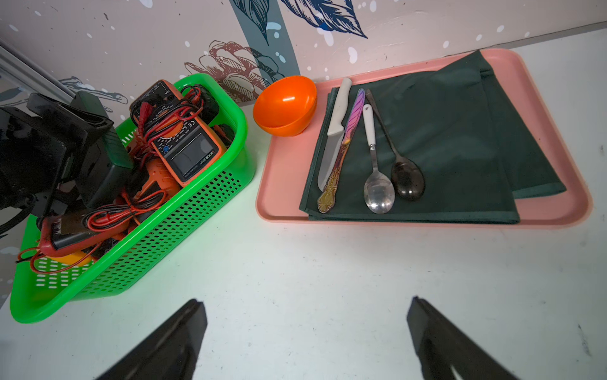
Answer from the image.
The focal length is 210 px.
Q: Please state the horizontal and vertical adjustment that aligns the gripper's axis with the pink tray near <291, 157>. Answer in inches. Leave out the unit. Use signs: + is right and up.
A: (-1.0, -1.2)
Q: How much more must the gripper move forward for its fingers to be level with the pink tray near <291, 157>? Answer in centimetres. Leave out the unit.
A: 28.4
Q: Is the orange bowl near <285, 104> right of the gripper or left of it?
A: left
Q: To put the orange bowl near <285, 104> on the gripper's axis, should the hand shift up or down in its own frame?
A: up
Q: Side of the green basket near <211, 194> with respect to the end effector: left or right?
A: left
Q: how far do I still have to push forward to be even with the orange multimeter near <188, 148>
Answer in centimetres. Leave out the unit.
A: 23.8
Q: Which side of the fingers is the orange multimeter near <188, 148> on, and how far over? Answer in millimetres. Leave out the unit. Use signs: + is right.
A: -172
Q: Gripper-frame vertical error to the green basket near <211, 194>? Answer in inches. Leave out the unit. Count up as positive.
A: -2.4
